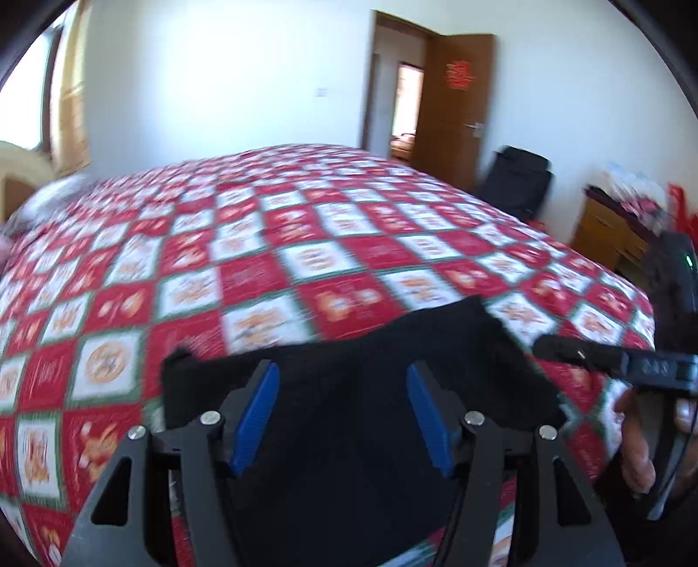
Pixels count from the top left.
<question>What's the camera depth reading for the black chair at x=519, y=183? Round it. Don't use digits.</question>
<answer>One hundred sixty-six centimetres.</answer>
<question>Depth of the open door at x=454, y=109 from the viewer? Round it. Don't use digits.</question>
<answer>Two hundred centimetres.</answer>
<question>Determine whether the spot at x=567, y=347 is positioned at a distance of less than 5 centimetres from the camera.</question>
<answer>No.</answer>
<question>Which is farther away in this picture, the black pants at x=349, y=393 or the spot at x=384, y=322?</question>
<answer>The spot at x=384, y=322.</answer>
<question>For the spot at x=220, y=166 and the spot at x=267, y=389, whose distance to the camera is larger?</question>
<answer>The spot at x=220, y=166.</answer>
<question>distance from camera to the spot at x=408, y=75? Round it. Don't use digits.</question>
<answer>Three hundred twenty-three centimetres.</answer>
<question>Verify: the spot at x=248, y=439 has smaller depth from the camera than the spot at x=321, y=306.</question>
<answer>Yes.</answer>
